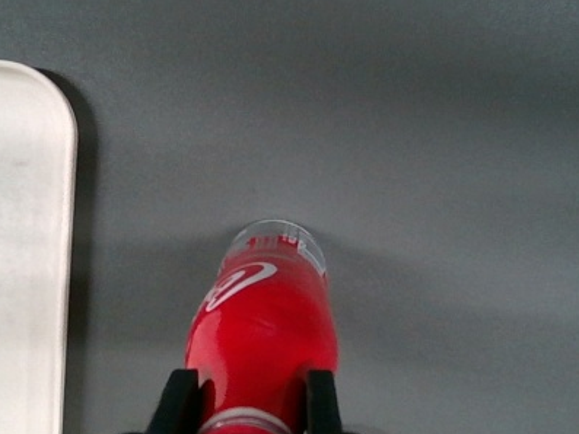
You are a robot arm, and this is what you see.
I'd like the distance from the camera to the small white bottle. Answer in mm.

not in this picture

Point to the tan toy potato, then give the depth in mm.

not in this picture

